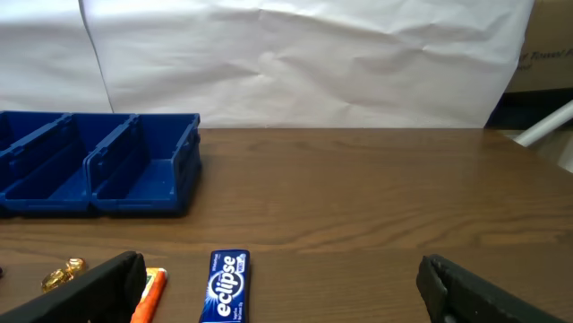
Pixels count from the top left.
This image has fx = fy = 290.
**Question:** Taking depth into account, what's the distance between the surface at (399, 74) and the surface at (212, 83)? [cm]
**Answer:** 36.9cm

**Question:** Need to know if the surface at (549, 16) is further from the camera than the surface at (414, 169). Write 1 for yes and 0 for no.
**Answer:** 1

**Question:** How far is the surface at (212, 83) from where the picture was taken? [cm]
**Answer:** 55.8cm

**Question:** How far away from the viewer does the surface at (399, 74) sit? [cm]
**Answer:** 58.4cm

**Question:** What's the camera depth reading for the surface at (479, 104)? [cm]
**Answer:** 63.2cm

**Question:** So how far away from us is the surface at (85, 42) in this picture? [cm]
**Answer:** 50.5cm

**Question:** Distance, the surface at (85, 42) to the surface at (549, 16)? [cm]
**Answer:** 87.8cm

